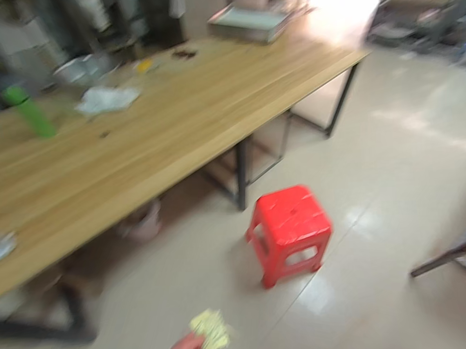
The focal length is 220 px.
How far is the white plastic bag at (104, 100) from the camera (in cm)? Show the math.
Opposite edges: (78, 104), (140, 93)
Physical size ≈ 36.7 cm
Size in pixels = √((140 - 78)² + (104 - 93)²) = 63 px
Distance = focal length · physical size / size in pixels = 220 · 36.7 / 63 = 128.2 cm
